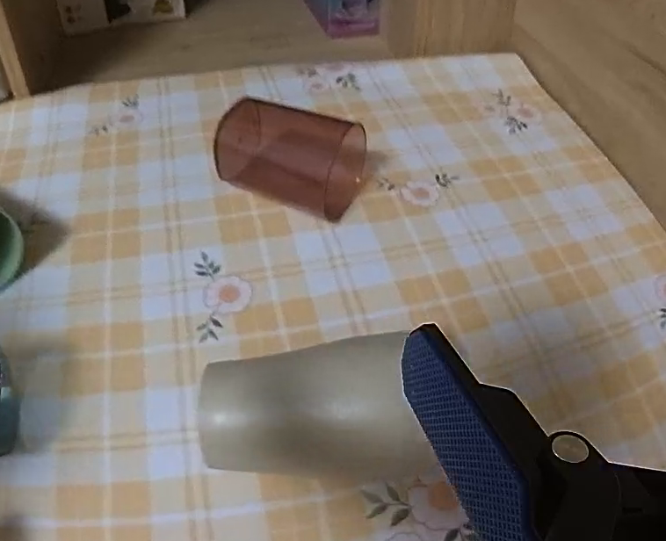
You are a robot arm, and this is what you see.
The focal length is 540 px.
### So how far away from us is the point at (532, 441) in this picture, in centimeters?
I'd say 8.5 cm.

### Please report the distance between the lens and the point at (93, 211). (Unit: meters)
It's 0.373 m away.

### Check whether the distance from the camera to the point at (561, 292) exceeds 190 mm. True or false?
true

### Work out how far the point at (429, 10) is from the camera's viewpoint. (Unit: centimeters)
That's 52.0 cm.

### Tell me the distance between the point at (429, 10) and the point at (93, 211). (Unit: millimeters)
Close to 393 mm.

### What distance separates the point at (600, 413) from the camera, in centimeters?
29.6 cm or so.

